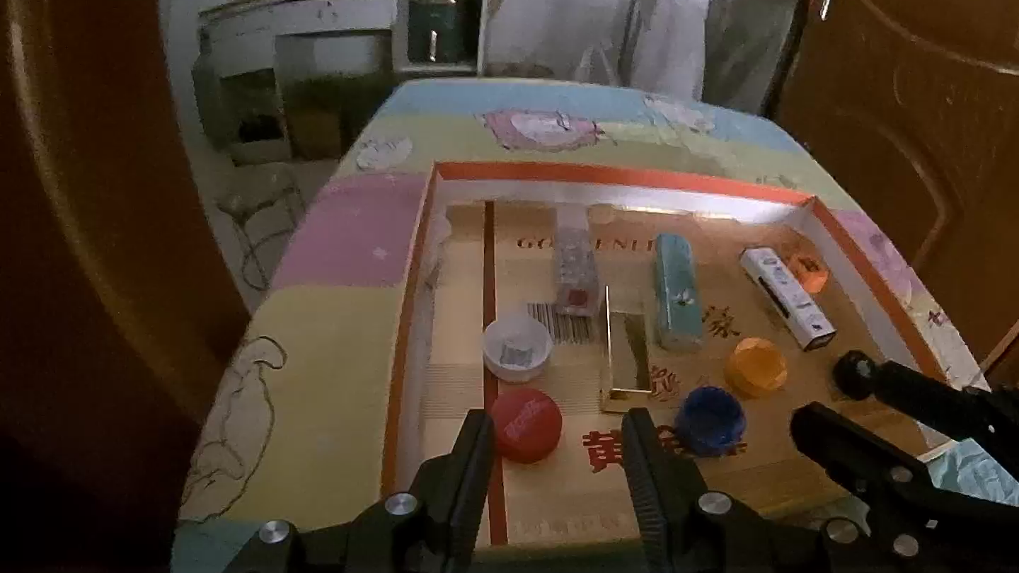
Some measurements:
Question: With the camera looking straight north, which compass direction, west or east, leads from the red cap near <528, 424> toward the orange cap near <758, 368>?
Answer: East.

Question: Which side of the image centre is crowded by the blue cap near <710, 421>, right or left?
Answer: Right.

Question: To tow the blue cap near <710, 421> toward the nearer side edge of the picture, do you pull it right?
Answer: Yes.

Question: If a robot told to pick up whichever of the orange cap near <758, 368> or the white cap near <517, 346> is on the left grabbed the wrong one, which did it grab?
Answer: The orange cap.

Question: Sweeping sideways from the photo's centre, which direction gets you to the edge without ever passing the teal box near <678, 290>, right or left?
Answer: Left.

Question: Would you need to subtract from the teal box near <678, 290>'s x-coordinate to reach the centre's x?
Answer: Yes.

